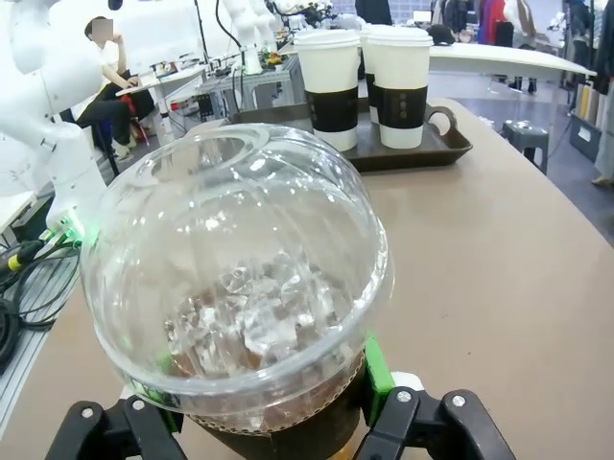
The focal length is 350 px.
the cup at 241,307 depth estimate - 8.6 centimeters
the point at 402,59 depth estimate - 39.1 centimeters
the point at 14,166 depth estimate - 208.0 centimeters
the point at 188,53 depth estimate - 203.6 centimeters
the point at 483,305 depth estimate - 24.9 centimeters
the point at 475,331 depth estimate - 23.2 centimeters
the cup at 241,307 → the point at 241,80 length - 219.1 centimeters
